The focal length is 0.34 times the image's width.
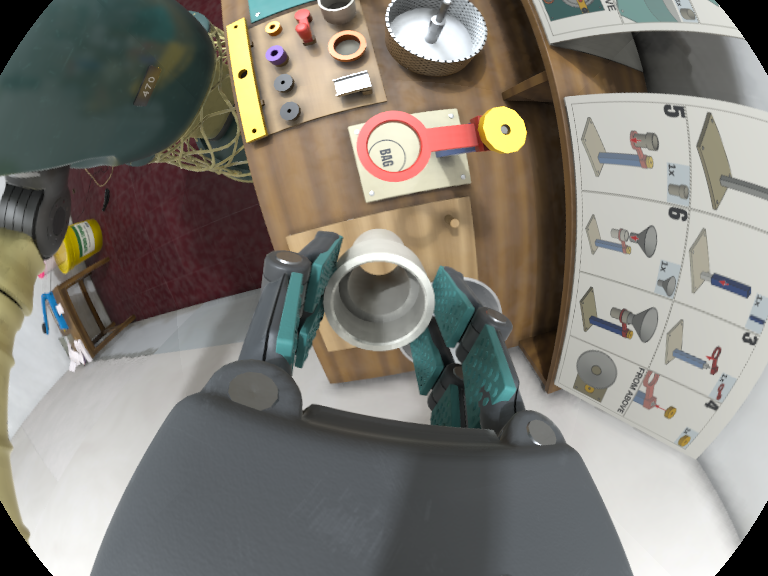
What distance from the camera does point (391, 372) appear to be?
53.4 centimetres

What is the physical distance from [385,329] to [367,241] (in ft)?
0.164

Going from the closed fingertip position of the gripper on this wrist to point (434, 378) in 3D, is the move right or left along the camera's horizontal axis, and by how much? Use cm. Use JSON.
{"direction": "right", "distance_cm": 2.5}

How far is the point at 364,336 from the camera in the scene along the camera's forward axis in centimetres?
14.0

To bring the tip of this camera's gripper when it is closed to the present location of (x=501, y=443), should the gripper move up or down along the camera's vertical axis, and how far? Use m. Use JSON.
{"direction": "down", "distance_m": 0.021}

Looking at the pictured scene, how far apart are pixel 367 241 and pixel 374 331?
0.163ft

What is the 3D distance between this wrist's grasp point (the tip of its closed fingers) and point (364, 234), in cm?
7.5

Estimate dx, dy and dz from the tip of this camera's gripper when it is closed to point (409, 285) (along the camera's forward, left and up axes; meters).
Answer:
(0.021, -0.017, 0.011)

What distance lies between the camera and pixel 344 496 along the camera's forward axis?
24 mm

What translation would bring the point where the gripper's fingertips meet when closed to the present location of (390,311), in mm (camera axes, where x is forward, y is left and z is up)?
(26, -7, -4)

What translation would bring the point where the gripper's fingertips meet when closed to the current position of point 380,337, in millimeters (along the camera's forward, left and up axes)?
(13, -1, -17)

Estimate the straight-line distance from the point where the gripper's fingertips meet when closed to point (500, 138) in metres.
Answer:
0.154

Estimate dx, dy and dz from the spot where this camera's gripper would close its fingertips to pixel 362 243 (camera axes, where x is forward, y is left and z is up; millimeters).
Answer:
(6, 8, 32)

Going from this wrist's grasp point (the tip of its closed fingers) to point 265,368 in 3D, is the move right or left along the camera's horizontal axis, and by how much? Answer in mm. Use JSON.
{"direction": "left", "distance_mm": 17}

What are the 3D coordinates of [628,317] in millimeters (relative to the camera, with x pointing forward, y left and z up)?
(221, -294, -35)

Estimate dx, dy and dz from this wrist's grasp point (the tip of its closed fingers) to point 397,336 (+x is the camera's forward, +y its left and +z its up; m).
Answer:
(0.010, -0.010, -0.016)

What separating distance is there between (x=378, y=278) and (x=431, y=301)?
0.275 feet

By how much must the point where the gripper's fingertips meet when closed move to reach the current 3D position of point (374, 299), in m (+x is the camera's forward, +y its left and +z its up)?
(0.043, 0.003, 0.002)

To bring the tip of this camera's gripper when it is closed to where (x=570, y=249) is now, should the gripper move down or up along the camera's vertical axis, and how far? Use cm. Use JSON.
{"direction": "up", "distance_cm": 5.7}

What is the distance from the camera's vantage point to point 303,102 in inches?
12.33
